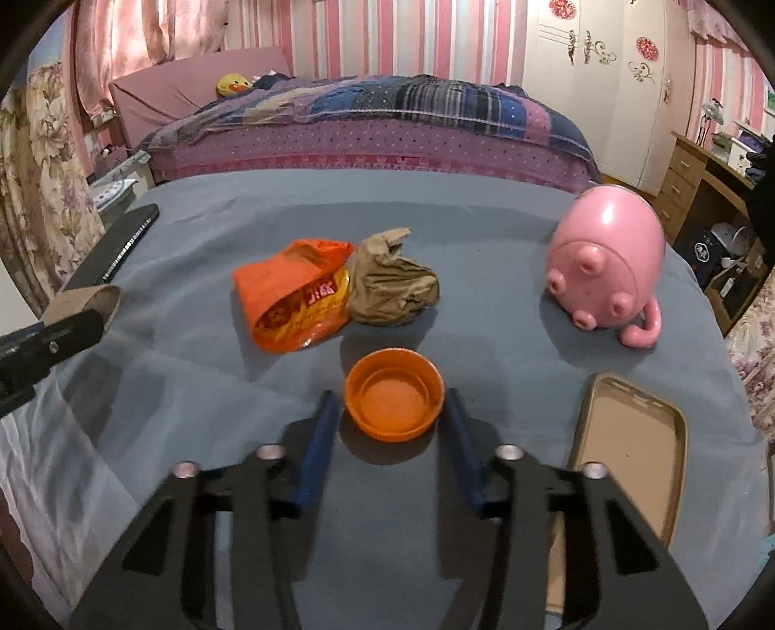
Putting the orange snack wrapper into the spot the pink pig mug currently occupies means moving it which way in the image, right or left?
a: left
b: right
b
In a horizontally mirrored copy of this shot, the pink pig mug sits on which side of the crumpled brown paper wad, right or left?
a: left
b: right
a
